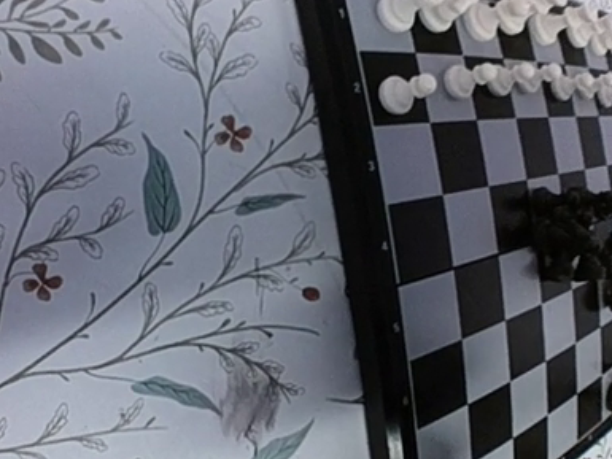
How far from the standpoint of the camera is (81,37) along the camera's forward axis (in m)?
0.17

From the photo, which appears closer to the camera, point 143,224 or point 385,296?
point 143,224

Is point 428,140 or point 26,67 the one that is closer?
point 26,67

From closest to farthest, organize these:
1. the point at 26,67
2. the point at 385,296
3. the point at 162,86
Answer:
the point at 26,67, the point at 162,86, the point at 385,296

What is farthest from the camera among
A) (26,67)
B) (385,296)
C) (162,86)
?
(385,296)

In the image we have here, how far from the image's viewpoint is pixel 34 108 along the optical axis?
6.35 inches

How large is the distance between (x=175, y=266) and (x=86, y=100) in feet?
0.21

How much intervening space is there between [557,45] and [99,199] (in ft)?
0.87

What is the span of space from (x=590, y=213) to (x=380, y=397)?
145 mm

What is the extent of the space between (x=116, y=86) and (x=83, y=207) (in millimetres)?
44

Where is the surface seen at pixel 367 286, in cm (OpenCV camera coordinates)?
(2.4, 2.2, 20.9)

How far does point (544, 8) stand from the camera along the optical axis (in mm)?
261

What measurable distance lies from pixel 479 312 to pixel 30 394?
0.617 feet

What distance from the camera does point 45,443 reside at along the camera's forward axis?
157mm

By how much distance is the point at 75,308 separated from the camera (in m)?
0.17

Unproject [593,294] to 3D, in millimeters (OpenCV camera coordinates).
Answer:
(172, 38, 292)

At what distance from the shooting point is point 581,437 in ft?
0.94

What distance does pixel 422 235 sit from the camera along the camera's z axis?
22.0 cm

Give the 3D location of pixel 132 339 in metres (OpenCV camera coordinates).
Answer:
(-0.059, 0.037, 0.175)

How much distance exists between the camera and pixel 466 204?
23.5 centimetres

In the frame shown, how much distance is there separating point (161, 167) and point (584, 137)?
9.69 inches

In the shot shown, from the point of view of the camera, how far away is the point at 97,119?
0.565 feet

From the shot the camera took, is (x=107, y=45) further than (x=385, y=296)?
No
